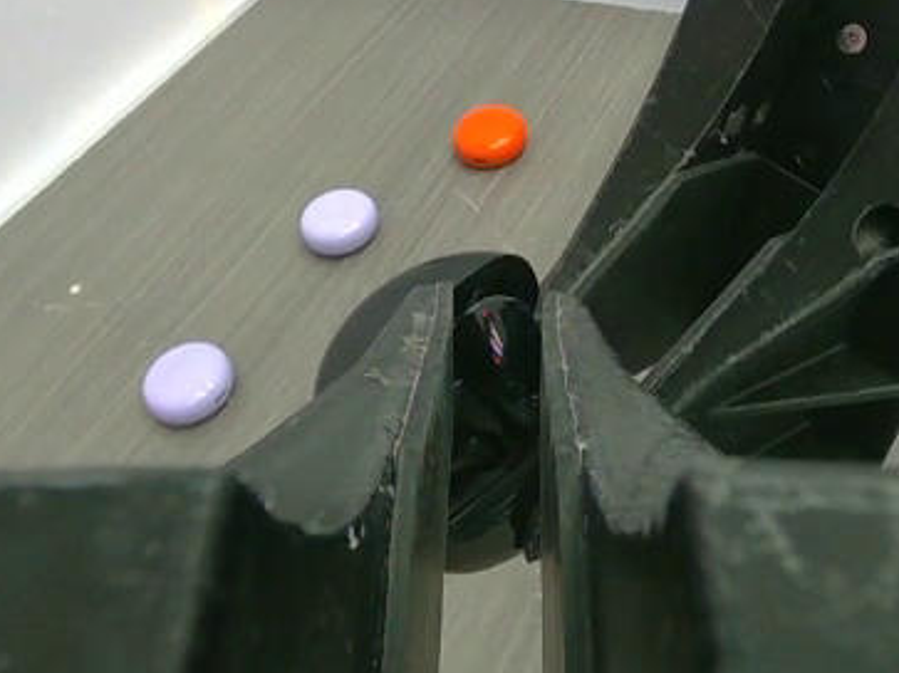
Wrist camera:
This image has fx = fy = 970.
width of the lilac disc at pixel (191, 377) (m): 0.05
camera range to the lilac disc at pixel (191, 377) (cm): 52
